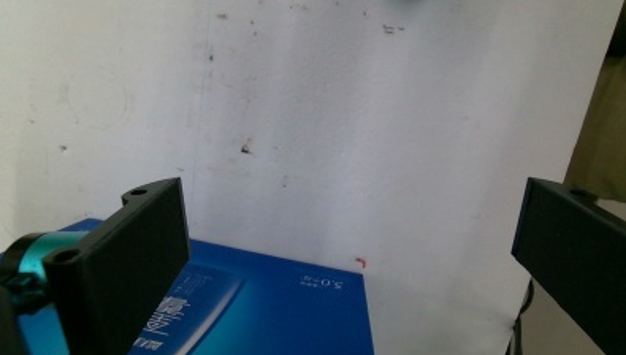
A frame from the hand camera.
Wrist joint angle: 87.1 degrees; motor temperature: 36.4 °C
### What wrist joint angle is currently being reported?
The reported wrist joint angle is 87.1 degrees.

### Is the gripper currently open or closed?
It is open.

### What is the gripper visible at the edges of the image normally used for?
Grasping and holding objects.

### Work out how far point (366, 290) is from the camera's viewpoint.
0.300 m

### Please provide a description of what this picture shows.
The picture shows a marked white surface with a blue, box-like item bearing printed text at the lower left, and black gripper jaws at either side.

